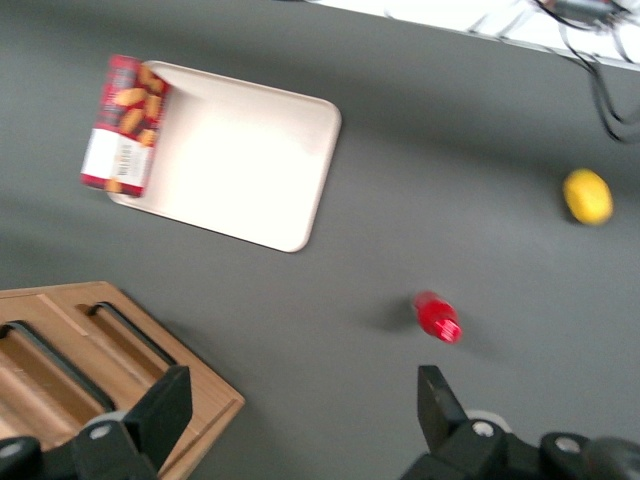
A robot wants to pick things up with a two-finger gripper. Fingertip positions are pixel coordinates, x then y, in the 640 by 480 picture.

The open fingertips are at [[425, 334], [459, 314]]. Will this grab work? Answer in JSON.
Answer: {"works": true}

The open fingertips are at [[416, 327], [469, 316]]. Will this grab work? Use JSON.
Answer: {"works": true}

